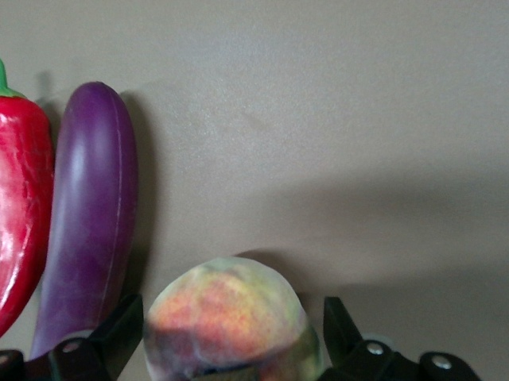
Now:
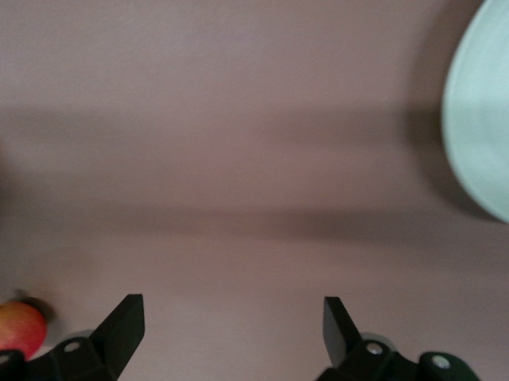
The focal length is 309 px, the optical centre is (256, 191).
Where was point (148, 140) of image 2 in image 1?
out of view
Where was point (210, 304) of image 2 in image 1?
out of view
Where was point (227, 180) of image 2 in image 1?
out of view
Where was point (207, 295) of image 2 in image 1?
out of view
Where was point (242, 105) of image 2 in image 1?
out of view
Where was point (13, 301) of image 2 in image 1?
out of view
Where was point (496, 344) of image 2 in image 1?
out of view
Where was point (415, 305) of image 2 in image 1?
out of view
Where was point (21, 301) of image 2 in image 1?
out of view
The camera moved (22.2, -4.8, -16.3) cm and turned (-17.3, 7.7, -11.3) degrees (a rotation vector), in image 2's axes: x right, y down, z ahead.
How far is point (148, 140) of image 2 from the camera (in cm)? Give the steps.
In image 1: out of view, so can't triangulate
Estimated depth ≈ 28.5 cm
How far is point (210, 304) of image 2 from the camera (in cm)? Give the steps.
In image 1: out of view, so can't triangulate
Estimated depth ≈ 34.3 cm
